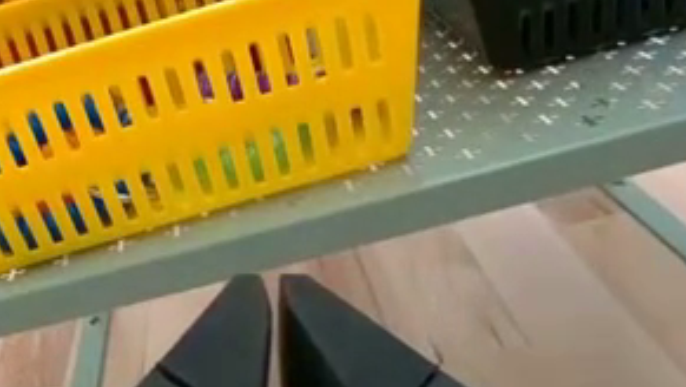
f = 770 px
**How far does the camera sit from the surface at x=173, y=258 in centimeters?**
19.5 cm

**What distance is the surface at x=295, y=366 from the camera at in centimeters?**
9.3 cm

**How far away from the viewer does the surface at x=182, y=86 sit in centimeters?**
18.1 cm

